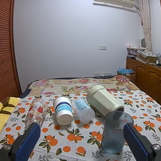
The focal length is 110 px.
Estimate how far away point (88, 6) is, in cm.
173.4
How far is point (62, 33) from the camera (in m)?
1.933
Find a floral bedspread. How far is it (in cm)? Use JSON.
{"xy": [83, 84], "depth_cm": 140.9}
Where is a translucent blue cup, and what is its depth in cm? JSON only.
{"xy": [114, 133], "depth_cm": 21.2}
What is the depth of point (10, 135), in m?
0.281
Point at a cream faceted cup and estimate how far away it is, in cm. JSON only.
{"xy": [103, 101], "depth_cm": 36.4}
